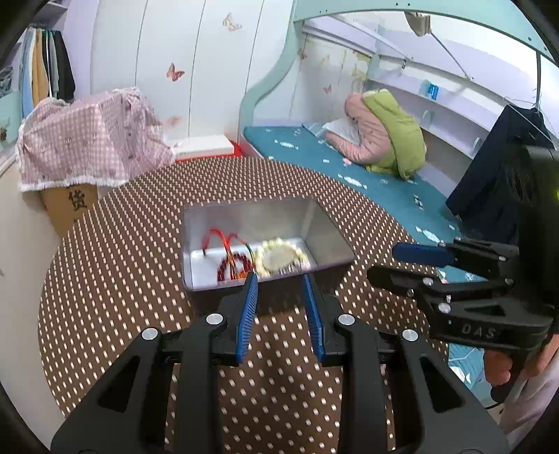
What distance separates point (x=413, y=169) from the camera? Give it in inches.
47.4 inches

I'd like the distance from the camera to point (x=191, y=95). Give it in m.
1.188 meters

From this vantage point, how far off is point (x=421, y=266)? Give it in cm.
27.2 centimeters

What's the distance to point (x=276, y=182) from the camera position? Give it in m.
0.391 meters

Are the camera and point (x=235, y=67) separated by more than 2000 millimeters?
No

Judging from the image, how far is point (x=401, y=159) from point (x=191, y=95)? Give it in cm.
146.2 centimeters

